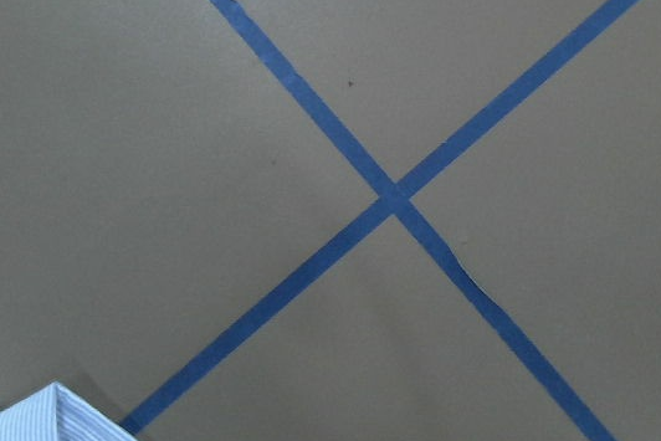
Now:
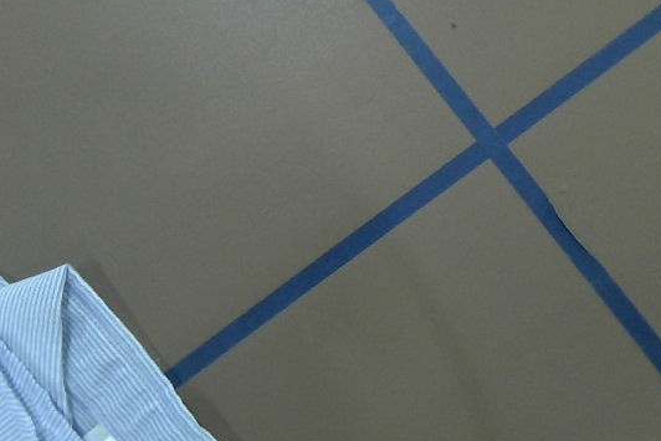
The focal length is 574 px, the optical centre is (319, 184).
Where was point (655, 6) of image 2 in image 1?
[543, 55]
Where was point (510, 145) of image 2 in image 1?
[411, 200]
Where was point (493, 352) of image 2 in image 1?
[407, 403]
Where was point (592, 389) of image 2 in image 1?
[501, 431]
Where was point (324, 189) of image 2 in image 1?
[234, 255]
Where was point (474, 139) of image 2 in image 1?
[377, 196]
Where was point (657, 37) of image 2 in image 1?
[547, 85]
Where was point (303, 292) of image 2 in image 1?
[219, 359]
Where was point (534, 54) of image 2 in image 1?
[430, 107]
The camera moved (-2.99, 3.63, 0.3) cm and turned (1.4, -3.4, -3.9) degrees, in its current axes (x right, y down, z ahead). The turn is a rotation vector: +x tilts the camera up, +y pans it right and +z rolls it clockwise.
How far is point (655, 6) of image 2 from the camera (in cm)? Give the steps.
In image 1: (543, 55)
Lens distortion: small
Corrected for the turn = (543, 55) rotated by (-1.4, 3.4, 3.9) degrees = (590, 84)
Parallax in y = 84 − 6 = 78 px
Pixels from centre = 84 − 184 = -100 px
Depth = (focal length × move down − pixels from centre × move ahead) / parallax = (574 × 3.63 − (-100) × 0.3) / 78 = (2083.62 − (-30)) / 78 = 2113.62 / 78 = 27.1 cm
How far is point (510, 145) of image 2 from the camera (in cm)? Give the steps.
In image 1: (411, 200)
Lens distortion: small
Corrected for the turn = (411, 200) rotated by (-1.4, 3.4, 3.9) degrees = (445, 222)
Parallax in y = 222 − 145 = 77 px
Pixels from centre = 222 − 184 = 38 px
Depth = (focal length × move down − pixels from centre × move ahead) / parallax = (574 × 3.63 − 38 × 0.3) / 77 = (2083.62 − 11.4) / 77 = 2072.22 / 77 = 26.9 cm
